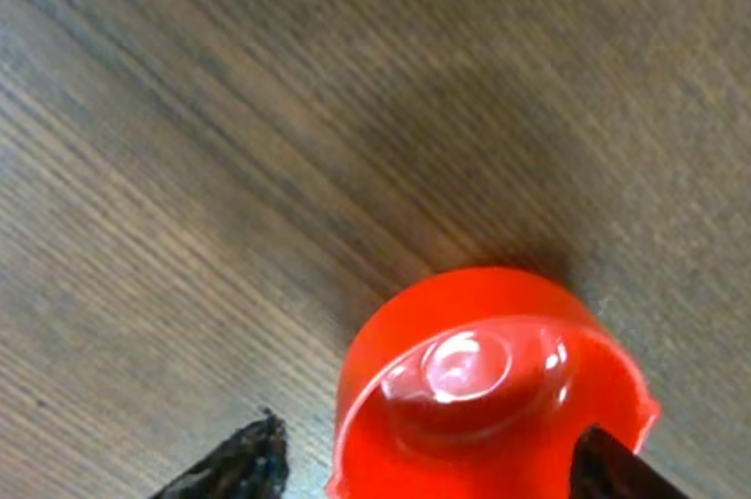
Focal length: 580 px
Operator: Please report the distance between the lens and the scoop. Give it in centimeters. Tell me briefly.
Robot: That's 12.7 cm.
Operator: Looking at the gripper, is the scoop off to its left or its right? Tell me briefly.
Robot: Looks like right.
